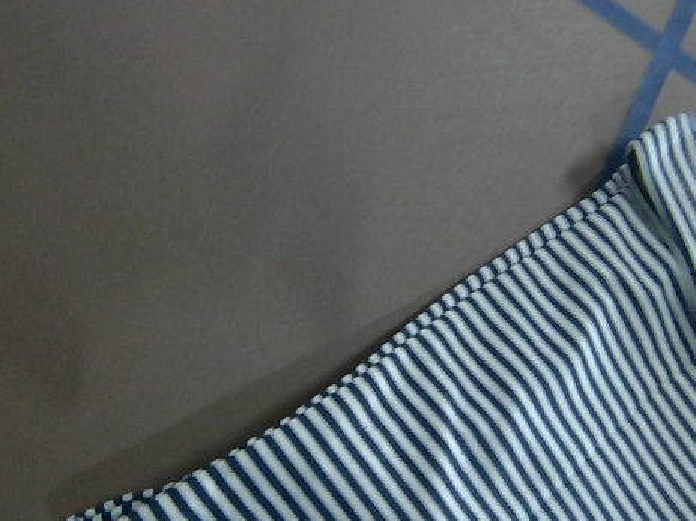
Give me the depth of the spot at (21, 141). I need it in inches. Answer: Its depth is about 8.9 in.
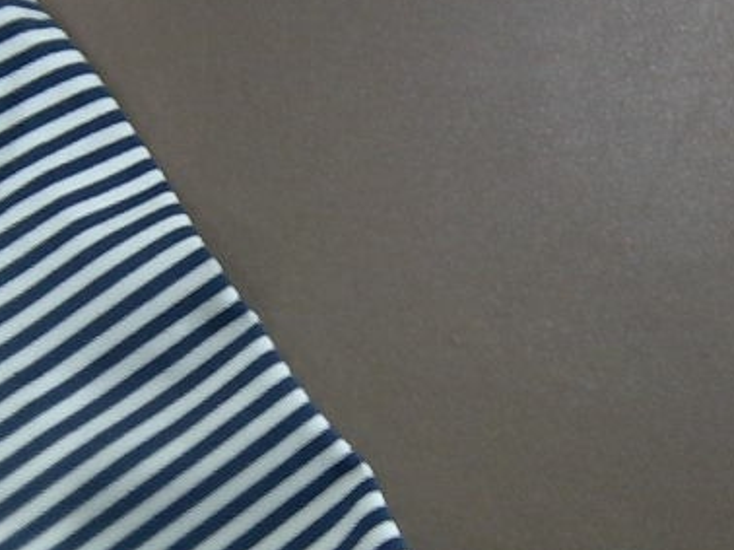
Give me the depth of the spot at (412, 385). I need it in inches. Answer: Its depth is about 6.9 in.
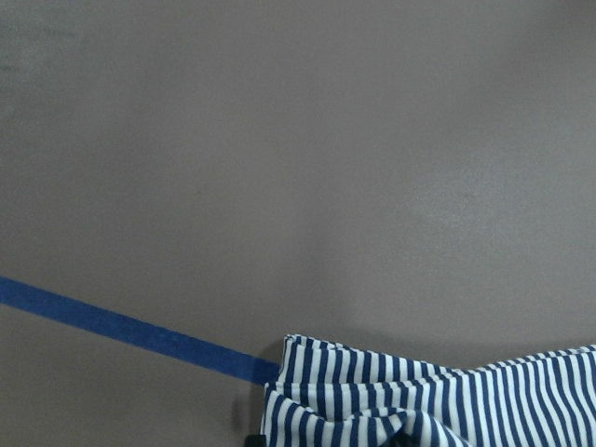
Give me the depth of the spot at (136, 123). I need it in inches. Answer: Its depth is about 8.0 in.
